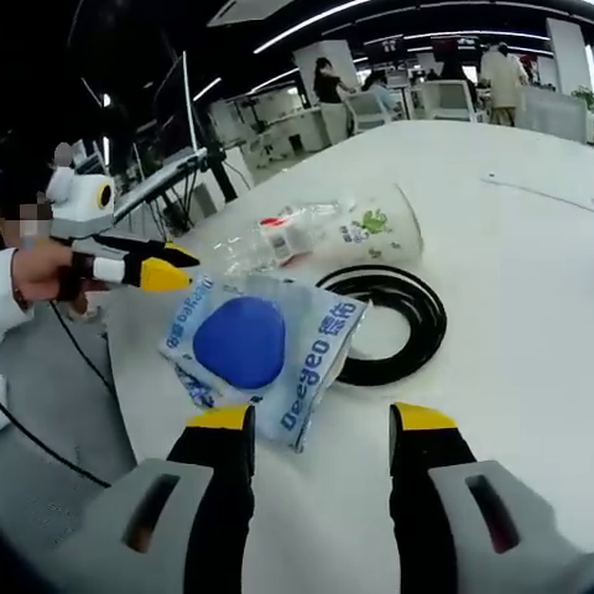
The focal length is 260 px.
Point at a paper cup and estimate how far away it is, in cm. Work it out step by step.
Pixel: (378, 232)
Opposite edges: (332, 225), (418, 223)
Apparent size = √((418 − 332)² + (225 − 223)²) = 86 px
Actual size ≈ 7.6 cm
Distance from the camera = focal length × actual size ÷ apparent size = 260 × 7.6 ÷ 86 = 23.0 cm
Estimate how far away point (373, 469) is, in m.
0.123
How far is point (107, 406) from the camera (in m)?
0.205
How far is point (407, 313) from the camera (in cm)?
19.7
